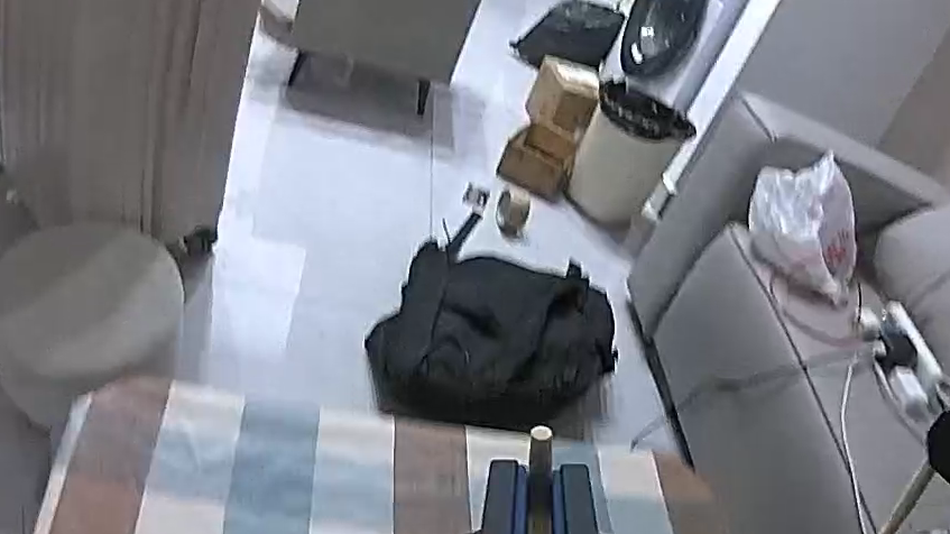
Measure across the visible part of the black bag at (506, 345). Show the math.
Real span ≈ 33.7 cm
Endpoints: (403, 293), (589, 388)
Apparent span = sqrt((589 - 403)^2 + (388 - 293)^2) = 209 px
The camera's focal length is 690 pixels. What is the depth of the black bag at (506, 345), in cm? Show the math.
Depth = focal length * real span / apparent span = 690 * 33.7 / 209 = 111.3 cm
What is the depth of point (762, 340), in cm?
97.9
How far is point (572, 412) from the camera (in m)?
1.143
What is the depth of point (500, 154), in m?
1.742
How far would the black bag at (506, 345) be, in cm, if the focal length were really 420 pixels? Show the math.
Depth = focal length * real span / apparent span = 420 * 33.7 / 209 = 67.7 cm
